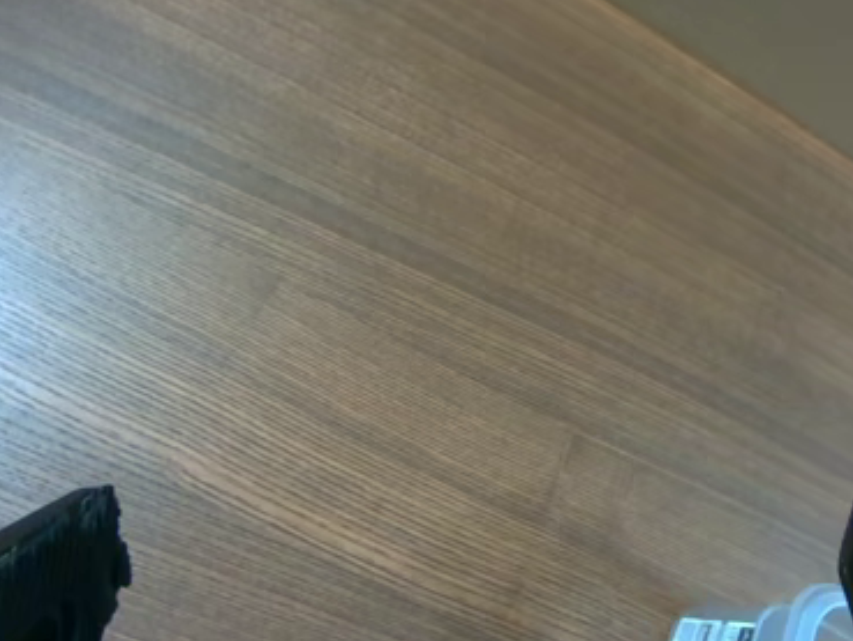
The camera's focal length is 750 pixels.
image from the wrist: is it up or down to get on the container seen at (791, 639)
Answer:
down
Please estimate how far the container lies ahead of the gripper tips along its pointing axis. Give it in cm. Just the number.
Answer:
11.7
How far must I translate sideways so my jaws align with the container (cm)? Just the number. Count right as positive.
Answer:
11.4
